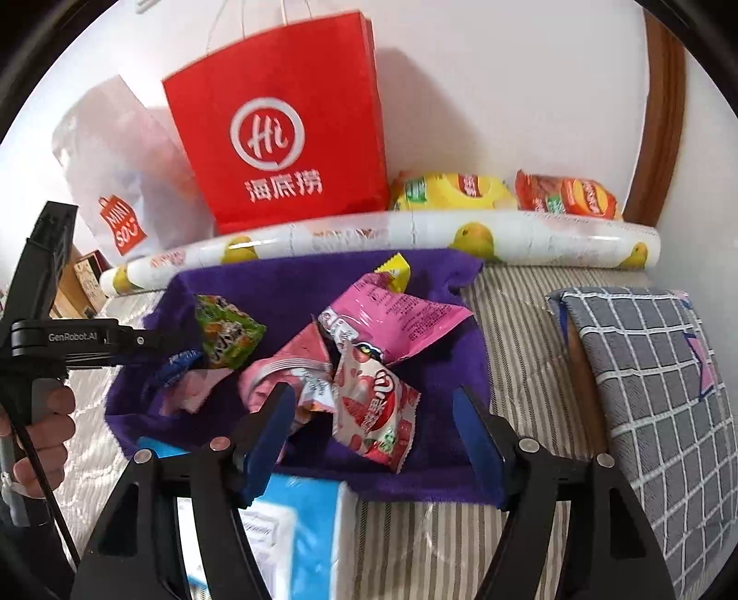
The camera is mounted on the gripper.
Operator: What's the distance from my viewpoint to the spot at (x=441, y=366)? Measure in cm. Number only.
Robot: 20.9
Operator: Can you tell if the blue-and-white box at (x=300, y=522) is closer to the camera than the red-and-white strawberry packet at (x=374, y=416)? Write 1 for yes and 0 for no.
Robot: 1
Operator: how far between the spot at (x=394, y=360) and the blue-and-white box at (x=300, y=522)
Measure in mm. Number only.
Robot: 118
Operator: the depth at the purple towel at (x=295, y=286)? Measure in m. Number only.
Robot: 0.284
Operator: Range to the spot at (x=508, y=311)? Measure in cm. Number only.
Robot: 25.7
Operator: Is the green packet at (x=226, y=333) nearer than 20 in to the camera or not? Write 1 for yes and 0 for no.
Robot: 1
